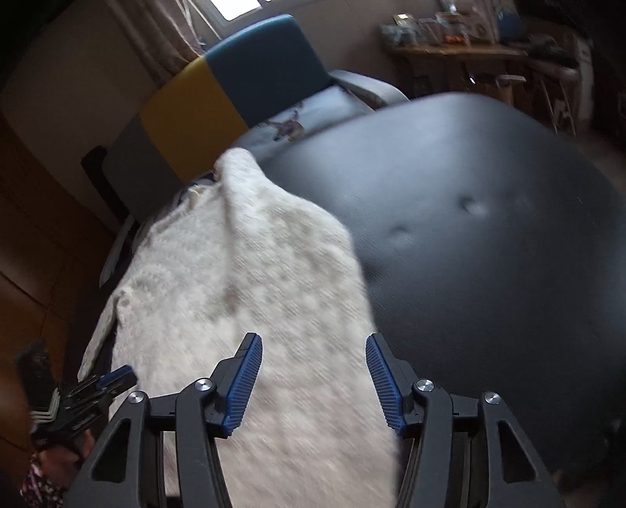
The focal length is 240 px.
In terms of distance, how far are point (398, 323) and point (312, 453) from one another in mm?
108

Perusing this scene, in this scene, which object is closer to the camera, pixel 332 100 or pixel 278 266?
pixel 278 266

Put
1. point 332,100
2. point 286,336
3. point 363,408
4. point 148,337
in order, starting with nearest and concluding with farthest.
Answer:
point 363,408, point 286,336, point 148,337, point 332,100

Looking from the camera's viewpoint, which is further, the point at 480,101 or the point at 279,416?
the point at 480,101

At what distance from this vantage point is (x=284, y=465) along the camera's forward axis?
12.5 cm

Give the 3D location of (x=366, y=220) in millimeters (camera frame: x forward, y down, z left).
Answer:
(221, -49, -50)

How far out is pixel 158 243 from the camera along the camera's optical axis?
15.48 inches

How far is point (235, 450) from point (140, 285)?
1.131 ft

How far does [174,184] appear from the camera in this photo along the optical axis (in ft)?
2.957

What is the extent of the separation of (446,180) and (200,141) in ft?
3.111

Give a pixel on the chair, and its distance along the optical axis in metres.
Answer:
[219,90], 0.666 metres

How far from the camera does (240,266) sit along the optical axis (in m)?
0.242

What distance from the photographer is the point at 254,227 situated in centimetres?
25.5

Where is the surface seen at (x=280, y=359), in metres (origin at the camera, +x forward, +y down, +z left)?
(0.170, 0.064, 0.024)

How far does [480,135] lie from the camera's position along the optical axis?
218 millimetres

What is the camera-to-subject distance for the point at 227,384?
0.077m

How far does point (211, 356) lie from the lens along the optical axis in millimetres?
198

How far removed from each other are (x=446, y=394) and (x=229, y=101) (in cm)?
101.5
